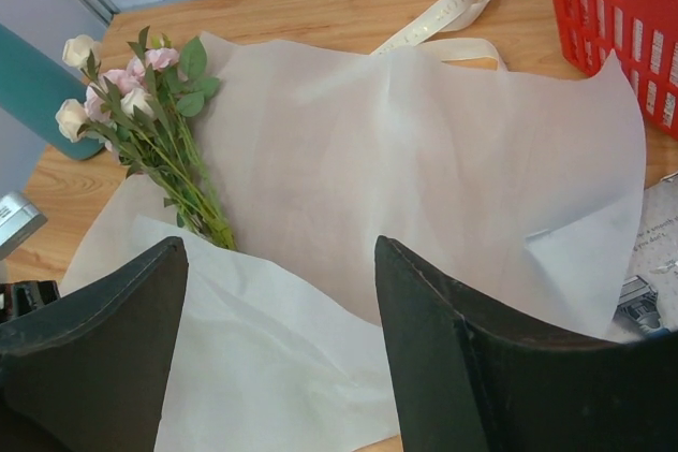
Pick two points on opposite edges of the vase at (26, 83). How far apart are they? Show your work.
Real span ≈ 8.6 cm
Endpoints: (6, 111), (47, 56)
Apparent span = √((47 - 6)² + (111 - 56)²) = 69 px
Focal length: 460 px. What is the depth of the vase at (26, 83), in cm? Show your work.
Depth = focal length · real span / apparent span = 460 · 8.6 / 69 = 57.3 cm
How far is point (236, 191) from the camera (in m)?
0.508
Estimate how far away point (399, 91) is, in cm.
45.4
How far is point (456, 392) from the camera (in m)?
0.079
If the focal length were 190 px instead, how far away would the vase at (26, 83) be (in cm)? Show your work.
Depth = focal length · real span / apparent span = 190 · 8.6 / 69 = 23.7 cm
